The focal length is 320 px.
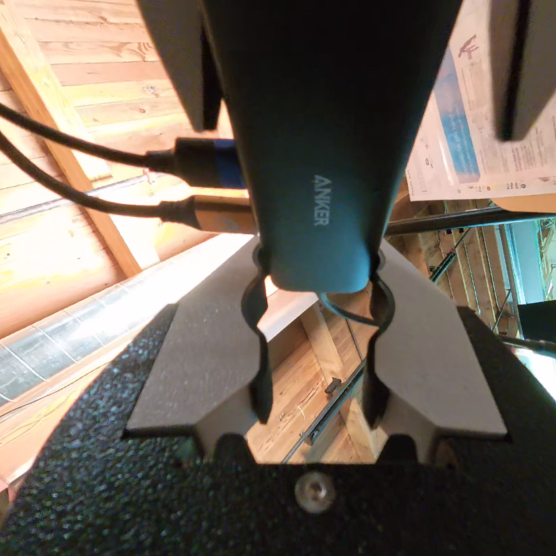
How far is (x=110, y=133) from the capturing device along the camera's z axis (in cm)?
240.7

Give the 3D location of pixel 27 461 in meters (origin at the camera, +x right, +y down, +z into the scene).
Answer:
(-1.133, 0.840, 1.668)

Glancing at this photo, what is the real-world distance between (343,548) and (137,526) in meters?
0.029

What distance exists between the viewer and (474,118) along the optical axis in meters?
0.430

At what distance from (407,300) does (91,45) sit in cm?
304.8

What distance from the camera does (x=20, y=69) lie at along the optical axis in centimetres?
188.1

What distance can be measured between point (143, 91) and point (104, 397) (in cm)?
301.9

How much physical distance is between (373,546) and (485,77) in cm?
53.3

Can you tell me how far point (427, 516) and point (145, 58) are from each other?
319.9 centimetres

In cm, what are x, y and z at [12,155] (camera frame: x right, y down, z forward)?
(-18.5, -8.8, 25.3)

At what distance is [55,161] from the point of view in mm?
2244

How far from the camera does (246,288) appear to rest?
0.337 ft

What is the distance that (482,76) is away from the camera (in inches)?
15.44

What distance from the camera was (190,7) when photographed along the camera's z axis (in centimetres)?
5.7

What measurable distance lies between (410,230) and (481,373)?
0.978 meters

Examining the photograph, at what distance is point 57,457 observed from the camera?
0.210 ft

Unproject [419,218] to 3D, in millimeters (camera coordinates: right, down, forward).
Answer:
(442, -186, 932)

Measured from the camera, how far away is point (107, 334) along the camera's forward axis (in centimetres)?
166.2
